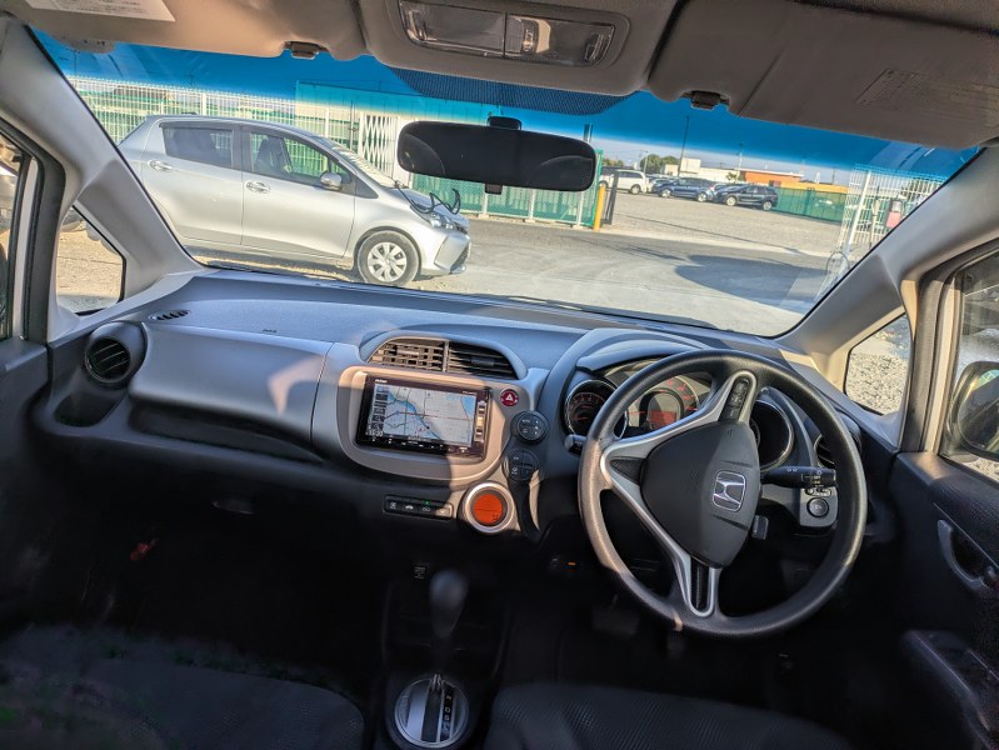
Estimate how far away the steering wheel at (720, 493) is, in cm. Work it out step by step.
Opposite edges: (577, 497), (868, 497)
Actual size: about 38.8 cm
Apparent size = 868 - 577 = 291 px
Focal length: about 720 px
Depth = focal length * actual size / apparent size = 720 * 38.8 / 291 = 96.0 cm
